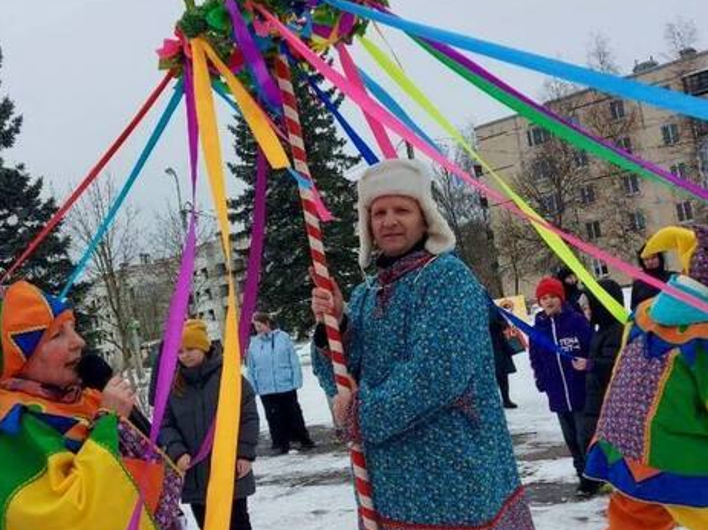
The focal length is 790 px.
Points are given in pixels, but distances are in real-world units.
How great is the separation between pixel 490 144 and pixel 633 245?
1426 centimetres

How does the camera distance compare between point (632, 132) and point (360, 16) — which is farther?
point (632, 132)

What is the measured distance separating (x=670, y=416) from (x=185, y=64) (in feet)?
8.03

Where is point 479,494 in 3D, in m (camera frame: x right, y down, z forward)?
(0.36, 0.66, 2.29)

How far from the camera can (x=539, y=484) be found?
6.34 m

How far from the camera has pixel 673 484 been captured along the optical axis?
3193mm

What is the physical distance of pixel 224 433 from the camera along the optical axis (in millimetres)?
2033

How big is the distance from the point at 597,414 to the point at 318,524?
228cm

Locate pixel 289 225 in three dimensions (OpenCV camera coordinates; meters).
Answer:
(-1.96, -1.21, 23.82)

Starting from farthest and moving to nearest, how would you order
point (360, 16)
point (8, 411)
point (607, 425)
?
point (607, 425), point (360, 16), point (8, 411)

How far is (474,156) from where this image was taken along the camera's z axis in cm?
386

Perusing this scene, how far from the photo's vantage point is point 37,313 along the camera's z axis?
220 cm

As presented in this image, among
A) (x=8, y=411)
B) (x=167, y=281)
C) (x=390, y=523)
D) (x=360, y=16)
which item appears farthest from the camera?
(x=167, y=281)

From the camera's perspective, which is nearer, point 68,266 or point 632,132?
point 68,266

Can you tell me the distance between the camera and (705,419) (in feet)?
10.5

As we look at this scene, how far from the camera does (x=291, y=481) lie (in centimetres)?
814

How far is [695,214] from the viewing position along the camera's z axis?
43.4 meters

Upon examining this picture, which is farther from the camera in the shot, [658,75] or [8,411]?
[658,75]

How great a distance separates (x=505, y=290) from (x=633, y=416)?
4694 cm

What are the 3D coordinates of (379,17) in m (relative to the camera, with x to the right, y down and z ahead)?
(0.09, -0.90, 2.87)

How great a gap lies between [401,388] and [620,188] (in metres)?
44.7

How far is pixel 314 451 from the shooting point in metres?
9.94

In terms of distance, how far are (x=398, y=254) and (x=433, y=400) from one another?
1.76 feet
